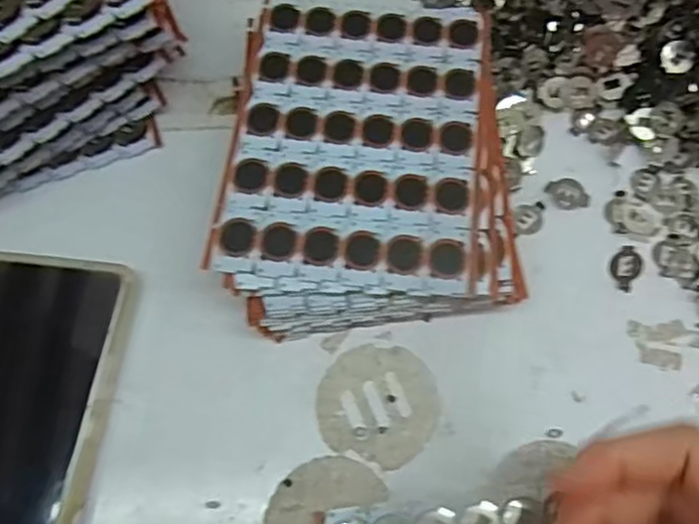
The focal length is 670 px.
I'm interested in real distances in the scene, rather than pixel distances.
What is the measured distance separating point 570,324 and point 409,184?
102 mm

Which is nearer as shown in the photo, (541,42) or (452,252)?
(452,252)

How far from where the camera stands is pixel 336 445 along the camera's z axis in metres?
0.30

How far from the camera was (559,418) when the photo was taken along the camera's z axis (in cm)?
30.1

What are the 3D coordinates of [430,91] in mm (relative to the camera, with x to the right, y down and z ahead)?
(40, -83, 315)

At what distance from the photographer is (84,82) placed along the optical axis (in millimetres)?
320

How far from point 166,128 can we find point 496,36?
7.39 inches

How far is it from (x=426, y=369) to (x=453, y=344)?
0.68 inches

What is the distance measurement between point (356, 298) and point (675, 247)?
6.42 inches

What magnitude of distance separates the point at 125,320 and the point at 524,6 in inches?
10.53

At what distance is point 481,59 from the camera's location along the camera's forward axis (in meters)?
0.32

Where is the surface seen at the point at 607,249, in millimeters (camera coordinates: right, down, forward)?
(129, -7, 325)

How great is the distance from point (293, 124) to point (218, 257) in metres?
0.07

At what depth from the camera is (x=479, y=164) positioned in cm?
30.1

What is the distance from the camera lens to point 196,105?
36.6 cm

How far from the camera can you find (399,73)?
31.9 centimetres

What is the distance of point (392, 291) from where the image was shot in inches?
11.16

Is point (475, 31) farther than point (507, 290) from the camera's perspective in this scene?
Yes

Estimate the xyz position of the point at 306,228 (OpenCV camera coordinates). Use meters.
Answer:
(-0.018, -0.015, 0.293)

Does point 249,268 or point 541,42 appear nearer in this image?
point 249,268

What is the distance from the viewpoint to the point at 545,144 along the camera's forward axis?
345mm
